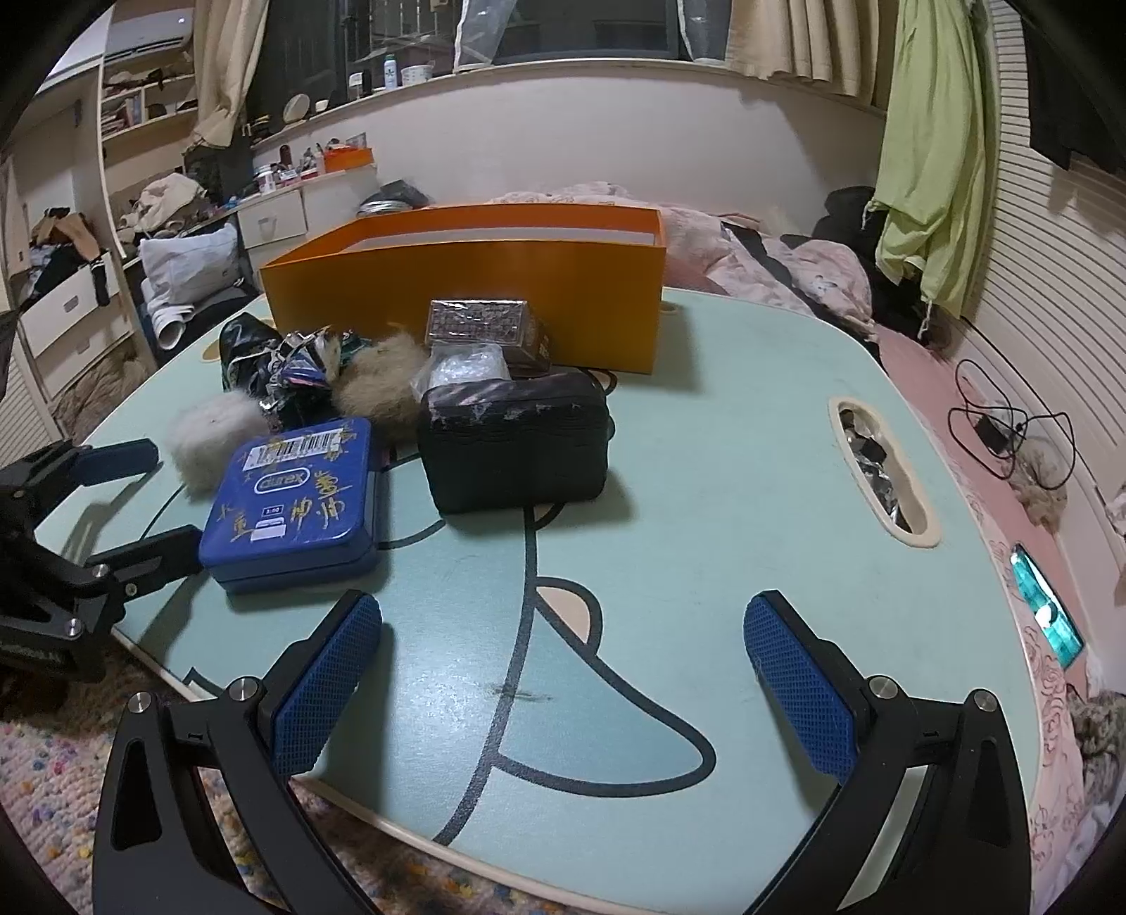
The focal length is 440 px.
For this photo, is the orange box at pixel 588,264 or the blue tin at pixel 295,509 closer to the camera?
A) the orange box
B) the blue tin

B

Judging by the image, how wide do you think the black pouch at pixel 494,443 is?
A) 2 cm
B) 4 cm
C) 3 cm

B

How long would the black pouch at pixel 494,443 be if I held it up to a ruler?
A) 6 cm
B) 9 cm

A

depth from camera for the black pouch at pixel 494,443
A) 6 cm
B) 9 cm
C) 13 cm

C

